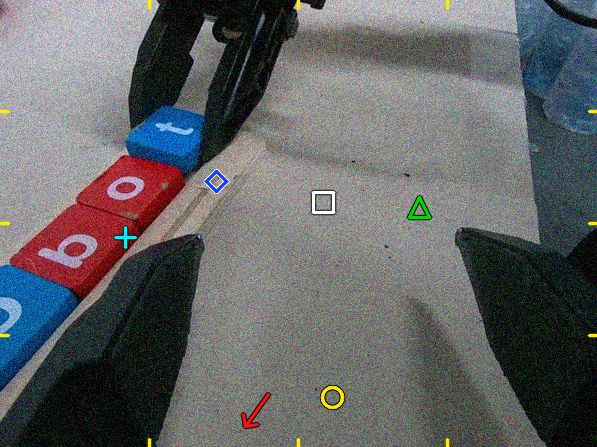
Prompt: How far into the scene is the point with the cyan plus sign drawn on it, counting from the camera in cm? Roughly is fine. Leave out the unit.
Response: 13

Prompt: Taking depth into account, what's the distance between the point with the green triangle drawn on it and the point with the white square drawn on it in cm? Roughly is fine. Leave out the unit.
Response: 4

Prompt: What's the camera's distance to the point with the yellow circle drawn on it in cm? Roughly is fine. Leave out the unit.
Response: 10

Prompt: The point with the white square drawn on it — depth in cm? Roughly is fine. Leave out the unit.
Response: 15

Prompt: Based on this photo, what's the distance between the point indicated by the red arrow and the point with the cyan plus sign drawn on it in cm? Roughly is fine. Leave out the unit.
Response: 8

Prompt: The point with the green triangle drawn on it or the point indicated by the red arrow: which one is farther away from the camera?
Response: point with the green triangle drawn on it

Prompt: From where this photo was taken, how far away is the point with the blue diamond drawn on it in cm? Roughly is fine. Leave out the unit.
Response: 16

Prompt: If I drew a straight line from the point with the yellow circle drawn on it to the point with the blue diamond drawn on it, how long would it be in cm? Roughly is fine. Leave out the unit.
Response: 10

